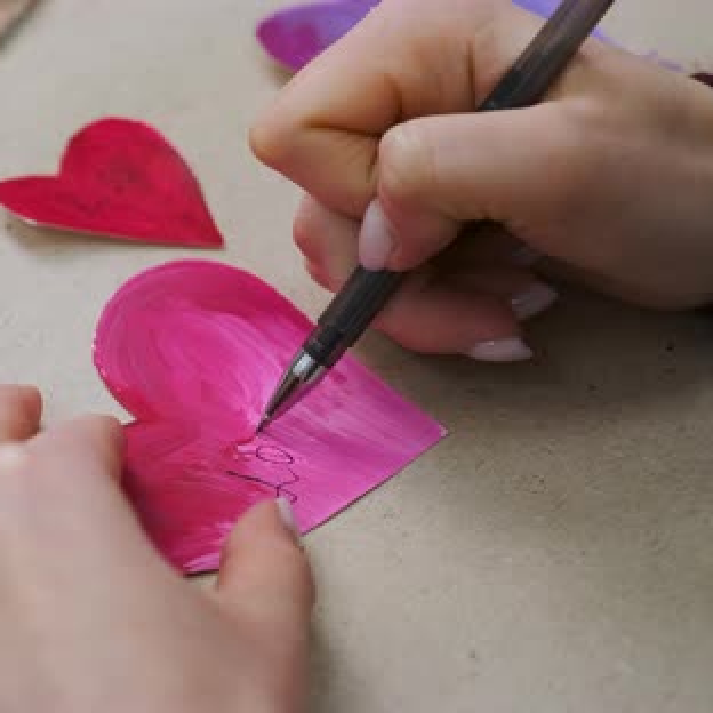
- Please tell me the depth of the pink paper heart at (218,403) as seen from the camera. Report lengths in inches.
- 16.9 in
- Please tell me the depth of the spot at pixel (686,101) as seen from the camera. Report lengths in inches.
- 16.2 in
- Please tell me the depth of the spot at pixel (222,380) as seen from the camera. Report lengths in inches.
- 17.0 in
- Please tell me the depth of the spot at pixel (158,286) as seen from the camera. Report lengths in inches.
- 17.9 in
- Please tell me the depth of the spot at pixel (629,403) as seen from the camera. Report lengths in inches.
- 16.9 in
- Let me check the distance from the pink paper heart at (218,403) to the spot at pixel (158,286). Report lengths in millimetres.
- 44 mm
